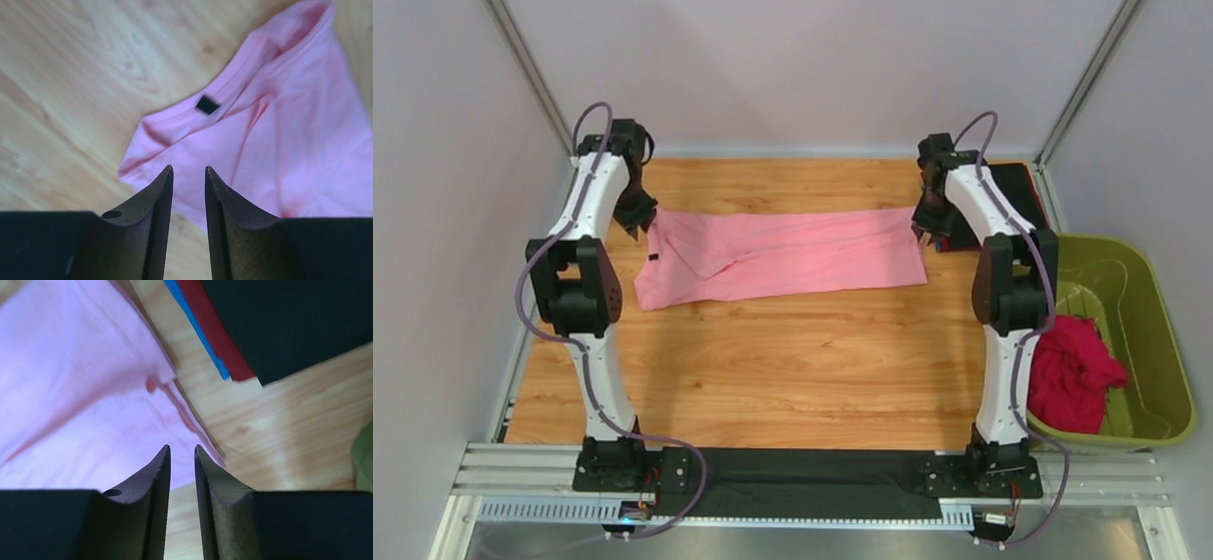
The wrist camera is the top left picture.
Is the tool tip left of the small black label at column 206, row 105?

yes

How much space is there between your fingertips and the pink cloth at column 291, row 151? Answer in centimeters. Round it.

15 centimeters.

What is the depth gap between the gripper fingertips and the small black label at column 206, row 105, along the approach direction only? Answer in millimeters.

Approximately 98 millimeters.

